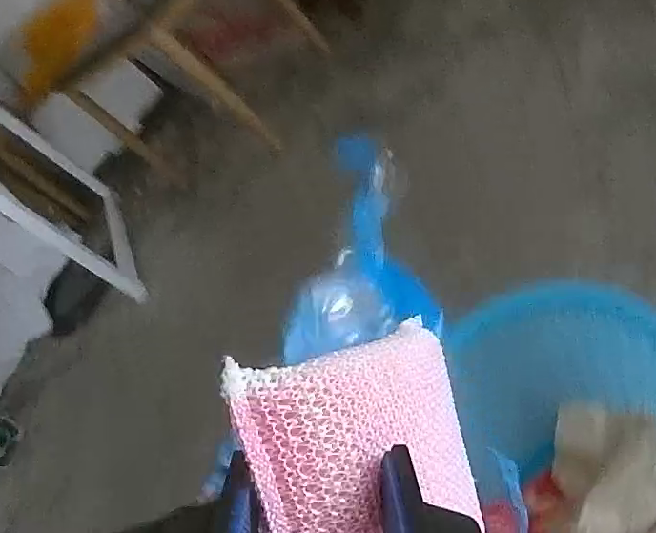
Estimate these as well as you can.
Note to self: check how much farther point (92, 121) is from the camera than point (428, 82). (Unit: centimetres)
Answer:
~71.4 centimetres.
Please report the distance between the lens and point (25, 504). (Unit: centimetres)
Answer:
~118.0 centimetres.
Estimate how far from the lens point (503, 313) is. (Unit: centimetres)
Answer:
~42.6 centimetres.
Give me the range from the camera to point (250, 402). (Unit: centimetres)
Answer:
~11.3 centimetres.
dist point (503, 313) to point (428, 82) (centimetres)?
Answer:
~71.2 centimetres.
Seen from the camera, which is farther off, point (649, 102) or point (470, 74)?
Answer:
Point (470, 74).
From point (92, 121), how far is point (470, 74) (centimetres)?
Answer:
~126.8 centimetres.
